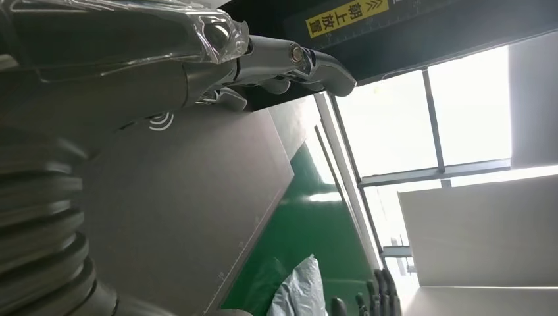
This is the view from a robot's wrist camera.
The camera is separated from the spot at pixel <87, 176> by 19 centimeters.
